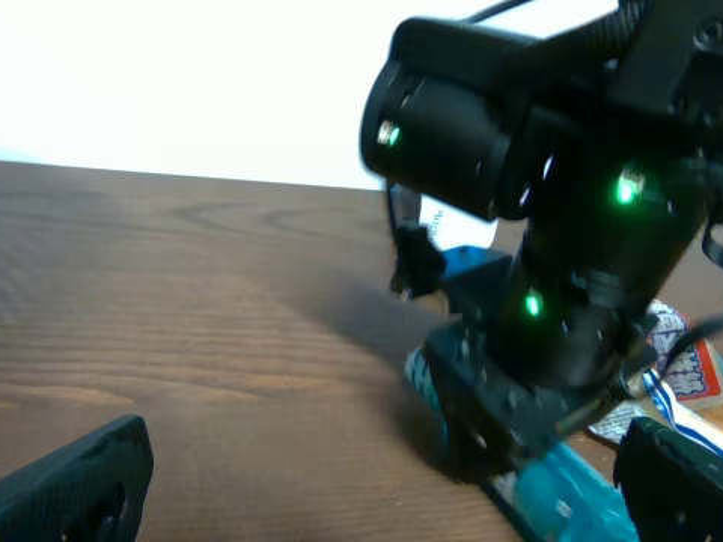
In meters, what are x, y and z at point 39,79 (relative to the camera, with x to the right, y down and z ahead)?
(-0.327, -0.196, 0.508)

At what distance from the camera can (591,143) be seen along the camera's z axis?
6.12 inches

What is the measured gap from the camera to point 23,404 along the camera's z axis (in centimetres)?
28.9

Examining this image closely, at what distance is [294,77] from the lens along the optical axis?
549mm

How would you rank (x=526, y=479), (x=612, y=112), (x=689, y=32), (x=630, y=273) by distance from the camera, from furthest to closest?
(x=526, y=479) → (x=630, y=273) → (x=612, y=112) → (x=689, y=32)

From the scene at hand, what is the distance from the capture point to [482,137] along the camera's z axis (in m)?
0.170

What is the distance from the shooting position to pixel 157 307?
14.94 inches

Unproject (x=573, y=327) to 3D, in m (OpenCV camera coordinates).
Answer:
(0.082, 0.022, 0.186)

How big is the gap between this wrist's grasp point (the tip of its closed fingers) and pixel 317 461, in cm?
20.9

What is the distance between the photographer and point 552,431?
0.662 feet

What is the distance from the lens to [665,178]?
0.144 m

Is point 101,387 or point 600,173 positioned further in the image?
point 101,387

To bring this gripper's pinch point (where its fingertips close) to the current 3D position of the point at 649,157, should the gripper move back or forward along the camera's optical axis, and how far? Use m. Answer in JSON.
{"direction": "forward", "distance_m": 0.049}

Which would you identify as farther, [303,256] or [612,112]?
[303,256]

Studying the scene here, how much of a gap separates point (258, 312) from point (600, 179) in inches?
11.62

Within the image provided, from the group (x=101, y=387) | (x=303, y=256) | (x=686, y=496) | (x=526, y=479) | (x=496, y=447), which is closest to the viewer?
(x=686, y=496)

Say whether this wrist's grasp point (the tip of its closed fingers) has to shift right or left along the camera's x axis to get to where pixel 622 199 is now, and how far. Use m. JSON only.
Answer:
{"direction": "right", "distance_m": 0.081}

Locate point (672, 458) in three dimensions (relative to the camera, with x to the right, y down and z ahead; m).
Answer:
(0.050, 0.030, 0.075)

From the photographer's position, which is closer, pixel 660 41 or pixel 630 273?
pixel 660 41

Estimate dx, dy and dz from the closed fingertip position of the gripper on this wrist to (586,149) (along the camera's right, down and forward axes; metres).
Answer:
(0.071, -0.074, 0.062)

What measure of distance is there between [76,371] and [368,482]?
19.7cm

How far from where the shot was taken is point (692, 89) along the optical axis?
12.1 centimetres

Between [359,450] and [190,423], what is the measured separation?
0.102 meters

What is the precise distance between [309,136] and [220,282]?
0.807 feet

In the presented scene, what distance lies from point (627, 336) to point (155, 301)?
33.0 cm

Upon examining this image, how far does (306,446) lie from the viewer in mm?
295

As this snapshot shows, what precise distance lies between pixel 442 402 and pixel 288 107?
42.5 cm
